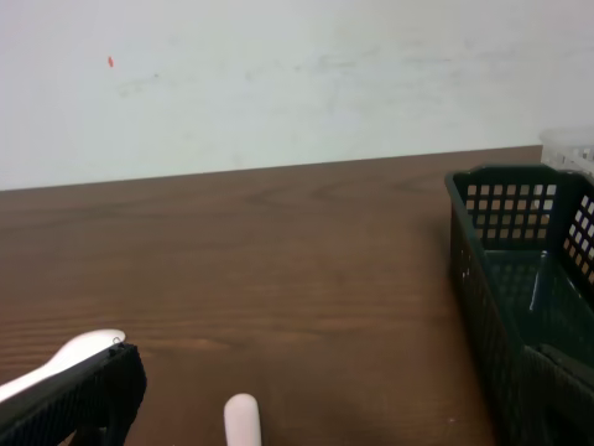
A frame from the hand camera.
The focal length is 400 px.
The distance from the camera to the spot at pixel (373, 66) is 545 millimetres.
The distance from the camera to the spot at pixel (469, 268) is 292 millimetres.
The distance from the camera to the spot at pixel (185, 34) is 517 millimetres.
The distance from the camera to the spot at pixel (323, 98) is 565 millimetres.
